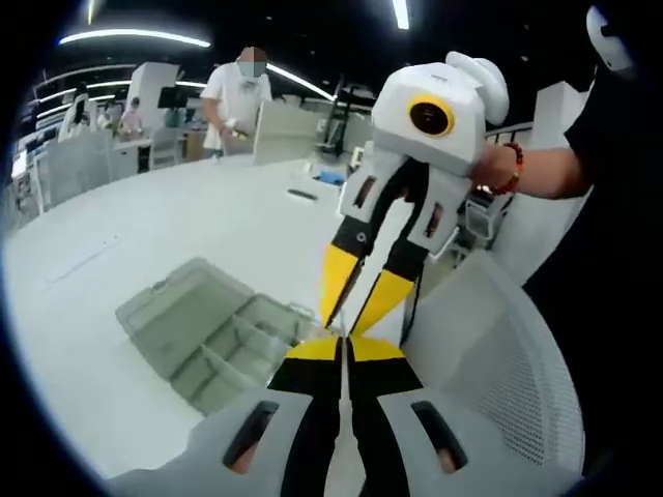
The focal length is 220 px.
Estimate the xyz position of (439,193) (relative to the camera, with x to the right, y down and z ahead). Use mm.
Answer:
(65, -31, 133)

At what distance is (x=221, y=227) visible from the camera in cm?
45.4

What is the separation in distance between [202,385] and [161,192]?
687mm

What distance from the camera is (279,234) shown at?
48.8 cm

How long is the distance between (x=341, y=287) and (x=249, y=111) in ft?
5.25

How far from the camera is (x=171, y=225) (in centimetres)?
40.4

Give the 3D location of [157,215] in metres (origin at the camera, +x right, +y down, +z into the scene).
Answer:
(-0.476, -0.064, 0.421)

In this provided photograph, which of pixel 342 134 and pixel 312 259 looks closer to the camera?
pixel 312 259

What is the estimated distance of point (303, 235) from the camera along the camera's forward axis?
1.675 ft

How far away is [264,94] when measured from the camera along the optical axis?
1314 millimetres

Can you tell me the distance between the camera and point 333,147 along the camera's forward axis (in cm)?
192.8

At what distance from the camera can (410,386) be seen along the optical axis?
62 mm

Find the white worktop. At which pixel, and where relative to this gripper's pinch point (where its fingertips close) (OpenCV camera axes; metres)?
(155,238), offset (-0.393, -0.054, 0.221)

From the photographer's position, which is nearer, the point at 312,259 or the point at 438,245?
the point at 438,245

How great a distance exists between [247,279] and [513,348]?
1.242 ft

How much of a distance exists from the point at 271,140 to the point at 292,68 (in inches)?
165.08

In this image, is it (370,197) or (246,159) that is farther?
(246,159)

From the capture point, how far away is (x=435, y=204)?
134 mm

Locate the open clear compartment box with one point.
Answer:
(212, 337)
